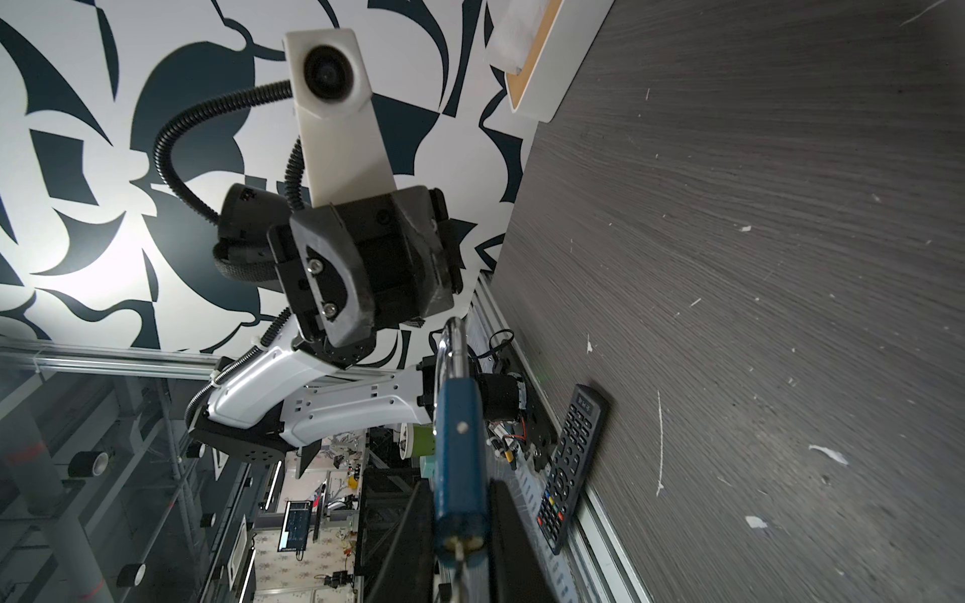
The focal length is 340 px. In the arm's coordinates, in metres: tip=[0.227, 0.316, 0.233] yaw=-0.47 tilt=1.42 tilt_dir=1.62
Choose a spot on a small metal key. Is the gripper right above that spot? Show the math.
Small metal key: at (459, 553)
Going straight down, the gripper lands at: (919, 509)
Gap right in the picture ≈ 0.024 m (as if seen from straight overhead; perspective puts the point's pixel left of the landing spot)
Gap up in the picture ≈ -0.010 m
Picture right, in the arm's axes = (cos(yaw), sin(yaw)) = (cos(-0.47), sin(-0.47)) = (0.892, -0.453)
Picture up, in the arm's axes = (-sin(yaw), cos(yaw)) = (0.453, 0.892)
Move = gap right × picture right + gap up × picture up = 0.024 × (0.892, -0.453) + (-0.010) × (0.453, 0.892) = (0.017, -0.020) m
Target = tip + move = (0.227, 0.316) + (0.017, -0.020) = (0.244, 0.296) m
Length of the move = √(0.017² + (-0.020)²) = 0.026 m
Lined up (within 0.02 m)? 0.026 ≥ 0.02, so no
